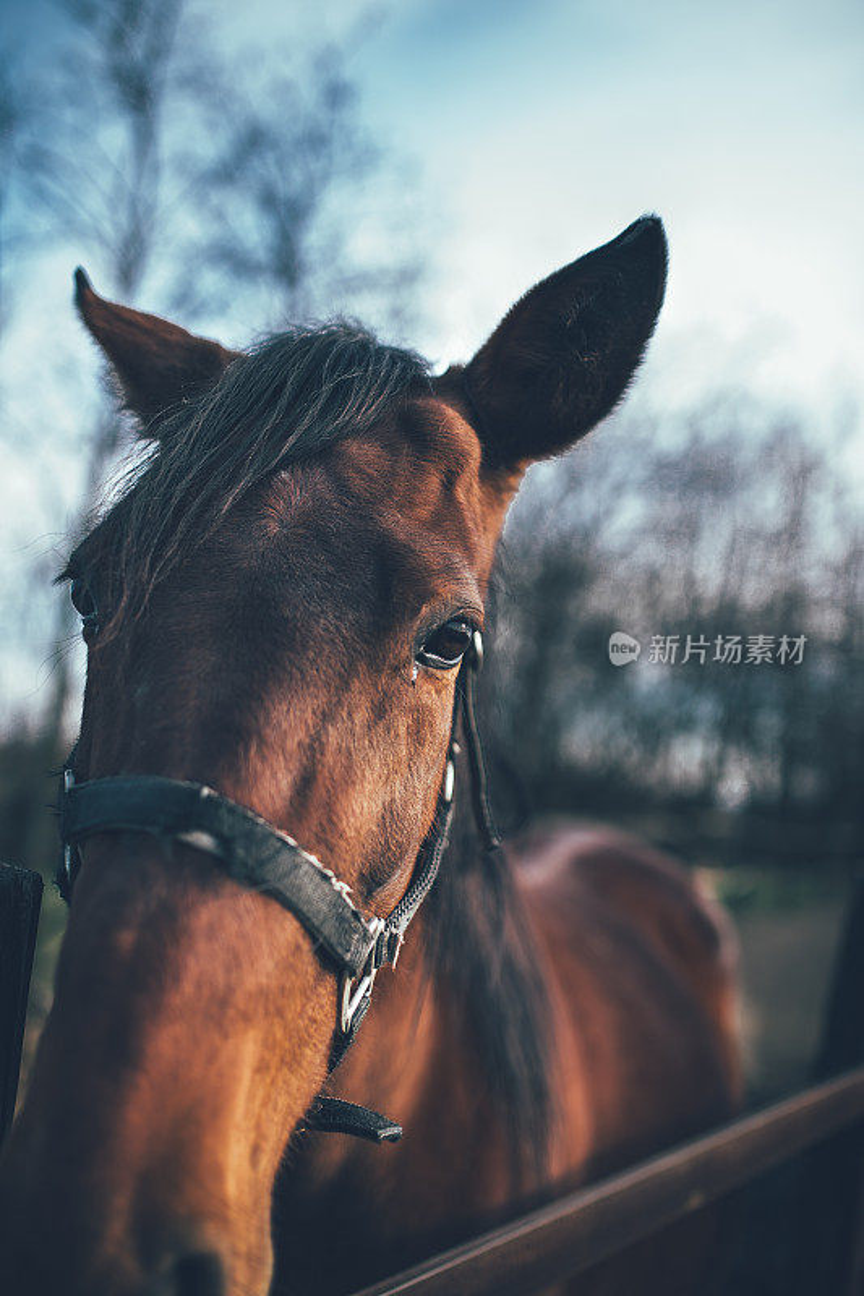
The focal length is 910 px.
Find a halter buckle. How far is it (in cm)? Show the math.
Location: (360, 984)
Edge pixels: (342, 1032), (381, 919)
Apparent span = √((381 - 342)² + (1032 - 919)²) = 120 px
Physical span ≈ 7.2 cm
Depth = focal length · physical span / apparent span = 910 · 7.2 / 120 = 54.6 cm
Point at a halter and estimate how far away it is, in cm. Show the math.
Location: (290, 873)
Edge pixels: (62, 776), (407, 922)
Apparent span = √((407 - 62)² + (922 - 776)²) = 375 px
Physical span ≈ 19.6 cm
Depth = focal length · physical span / apparent span = 910 · 19.6 / 375 = 47.6 cm
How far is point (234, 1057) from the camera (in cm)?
44.3
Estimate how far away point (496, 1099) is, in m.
0.81
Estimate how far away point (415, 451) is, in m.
0.65
